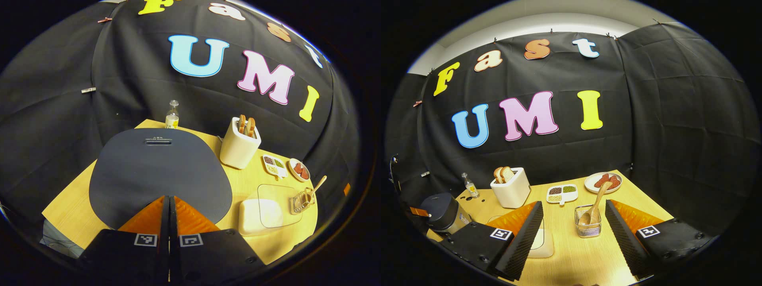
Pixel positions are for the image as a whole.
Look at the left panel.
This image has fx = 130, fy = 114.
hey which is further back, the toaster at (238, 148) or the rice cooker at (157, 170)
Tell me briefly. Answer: The toaster is farther.
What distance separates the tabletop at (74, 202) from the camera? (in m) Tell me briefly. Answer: Approximately 0.207 m.
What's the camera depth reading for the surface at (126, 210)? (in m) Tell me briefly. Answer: Depth: 0.128 m.
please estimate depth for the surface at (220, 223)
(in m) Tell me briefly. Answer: It's about 0.292 m away.
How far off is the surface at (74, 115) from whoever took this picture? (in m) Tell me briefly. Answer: The surface at (74, 115) sits about 0.498 m away.
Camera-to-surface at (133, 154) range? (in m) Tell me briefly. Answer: Looks like 0.200 m.
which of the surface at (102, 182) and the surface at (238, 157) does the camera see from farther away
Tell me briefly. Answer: That's the surface at (238, 157).
